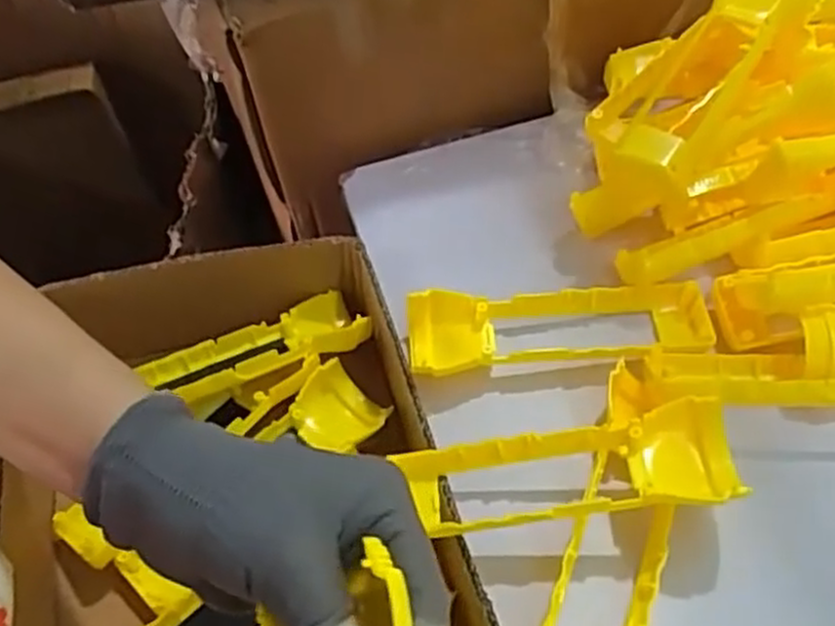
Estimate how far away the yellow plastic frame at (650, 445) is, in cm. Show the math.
Endpoints: (417, 505), (728, 445)
Physical span: about 14.9 cm
Span in the image = sqrt((728 - 417)^2 + (505 - 445)^2) = 317 px
Focal length: about 780 px
Depth = focal length * physical span / span in the image = 780 * 14.9 / 317 = 36.7 cm
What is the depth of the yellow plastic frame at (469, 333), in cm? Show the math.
Endpoints: (407, 333), (712, 323)
Physical span: about 17.0 cm
Span in the image = sqrt((712 - 407)^2 + (333 - 323)^2) = 305 px
Depth = focal length * physical span / span in the image = 780 * 17.0 / 305 = 43.5 cm
